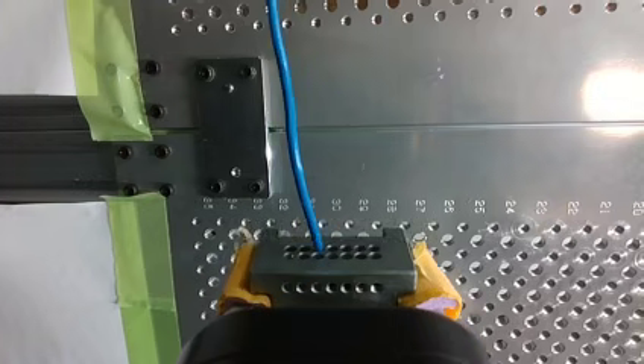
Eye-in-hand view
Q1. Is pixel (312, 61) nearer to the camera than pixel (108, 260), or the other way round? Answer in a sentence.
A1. Of pixel (108, 260) and pixel (312, 61), the lower depth value goes to pixel (312, 61).

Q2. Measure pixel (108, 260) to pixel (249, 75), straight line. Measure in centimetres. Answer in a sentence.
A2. Pixel (108, 260) and pixel (249, 75) are 19.5 cm apart.

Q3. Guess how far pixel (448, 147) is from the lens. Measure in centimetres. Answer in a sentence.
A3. Pixel (448, 147) is at a depth of 31.1 cm.

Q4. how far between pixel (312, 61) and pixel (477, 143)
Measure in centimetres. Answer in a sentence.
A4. The distance of pixel (312, 61) from pixel (477, 143) is about 12.5 cm.

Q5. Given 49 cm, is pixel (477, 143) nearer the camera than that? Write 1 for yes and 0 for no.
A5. 1

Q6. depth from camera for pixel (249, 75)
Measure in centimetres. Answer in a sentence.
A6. The estimated depth of pixel (249, 75) from the camera is 31.6 cm.

